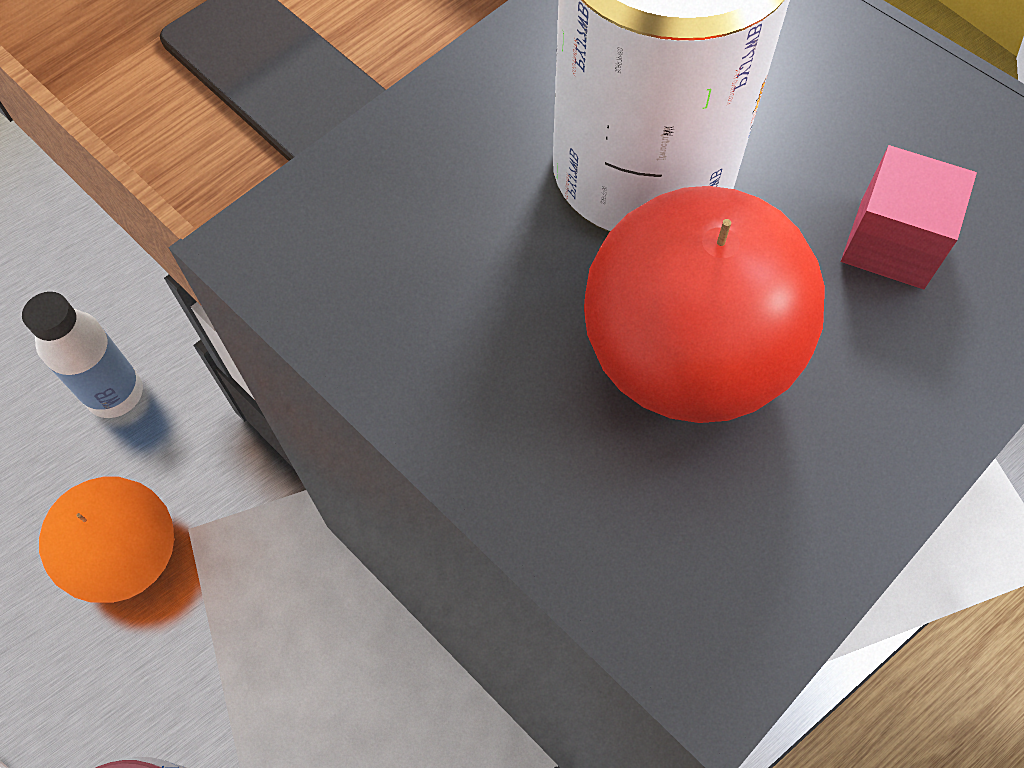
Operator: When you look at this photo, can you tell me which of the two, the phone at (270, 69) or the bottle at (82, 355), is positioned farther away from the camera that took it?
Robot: The bottle.
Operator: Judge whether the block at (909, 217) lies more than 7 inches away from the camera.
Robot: Yes.
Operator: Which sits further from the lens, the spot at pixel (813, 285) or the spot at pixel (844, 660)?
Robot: The spot at pixel (844, 660).
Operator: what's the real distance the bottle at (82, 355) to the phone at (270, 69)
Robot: Roughly 9.5 inches.
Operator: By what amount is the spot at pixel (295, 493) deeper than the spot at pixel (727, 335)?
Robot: Roughly 16.3 inches.
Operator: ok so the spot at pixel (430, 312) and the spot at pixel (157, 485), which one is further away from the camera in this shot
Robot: The spot at pixel (157, 485).
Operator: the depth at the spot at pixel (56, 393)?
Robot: Roughly 29.4 inches.
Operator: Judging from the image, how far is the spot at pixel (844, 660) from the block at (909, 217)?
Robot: Roughly 15.5 inches.
